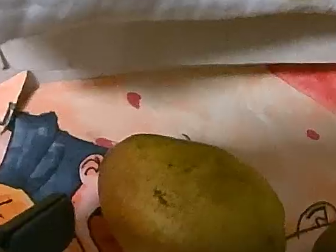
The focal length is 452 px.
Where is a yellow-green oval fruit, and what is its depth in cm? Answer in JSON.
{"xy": [191, 208], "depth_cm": 13.4}
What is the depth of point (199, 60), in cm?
19.4
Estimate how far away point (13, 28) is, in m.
0.10
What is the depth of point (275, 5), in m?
0.16
